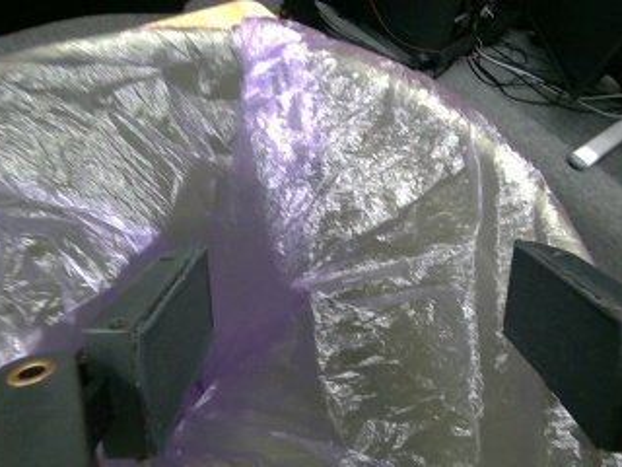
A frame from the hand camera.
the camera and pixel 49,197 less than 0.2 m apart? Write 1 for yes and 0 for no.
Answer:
1
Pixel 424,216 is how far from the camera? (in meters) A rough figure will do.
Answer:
0.14 m
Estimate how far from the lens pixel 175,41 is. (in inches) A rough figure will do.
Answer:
6 in
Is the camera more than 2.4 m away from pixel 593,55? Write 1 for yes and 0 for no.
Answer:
0
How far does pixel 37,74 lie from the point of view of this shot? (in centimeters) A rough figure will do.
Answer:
13 cm
